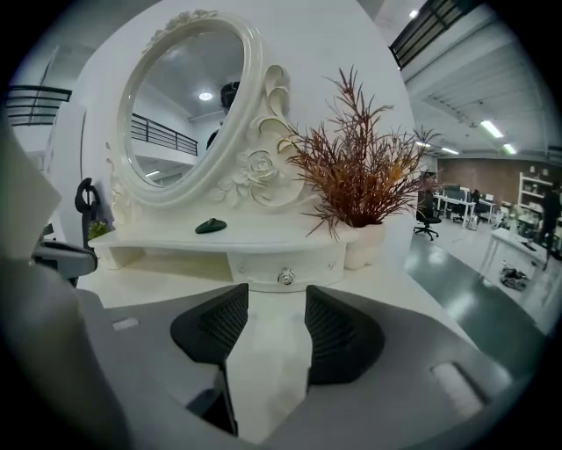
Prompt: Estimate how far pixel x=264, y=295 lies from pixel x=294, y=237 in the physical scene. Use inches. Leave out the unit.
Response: 4.0

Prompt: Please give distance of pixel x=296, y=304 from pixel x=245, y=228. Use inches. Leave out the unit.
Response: 5.4

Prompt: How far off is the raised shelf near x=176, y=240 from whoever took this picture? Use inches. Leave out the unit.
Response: 7.0

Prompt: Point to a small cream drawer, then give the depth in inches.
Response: x=283, y=266, 6.7 inches

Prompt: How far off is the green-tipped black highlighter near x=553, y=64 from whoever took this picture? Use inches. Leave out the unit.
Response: not in the image

